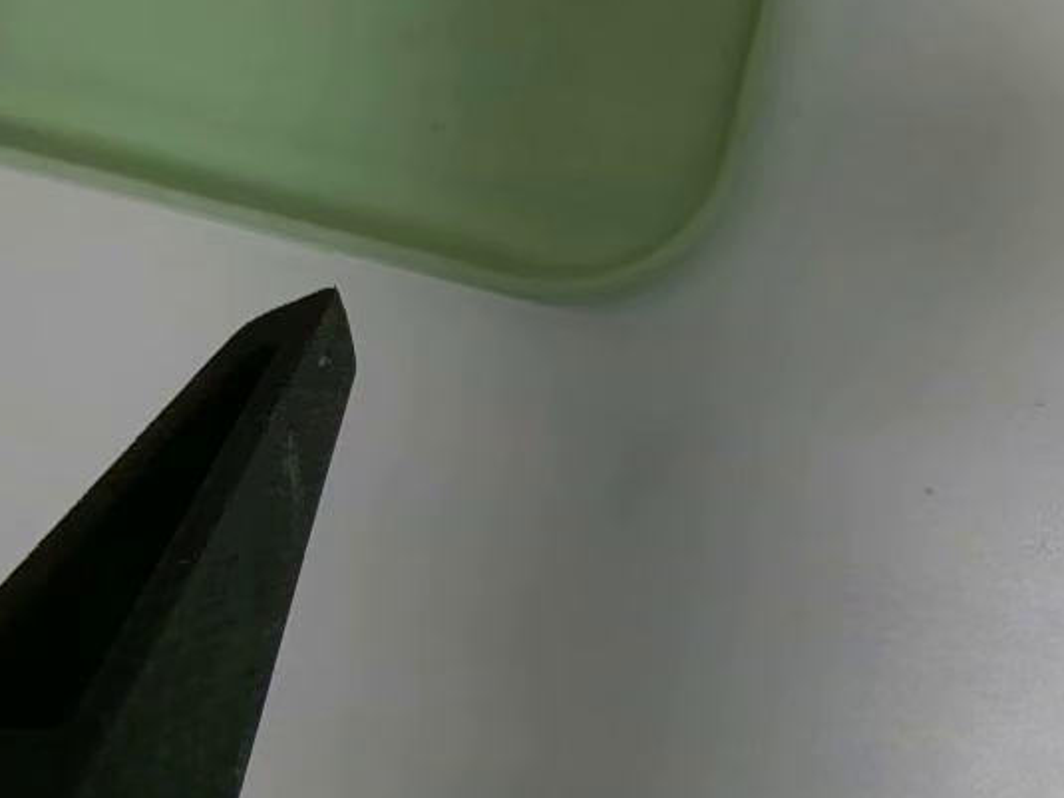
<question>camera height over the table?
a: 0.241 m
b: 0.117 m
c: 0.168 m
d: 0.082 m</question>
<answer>a: 0.241 m</answer>
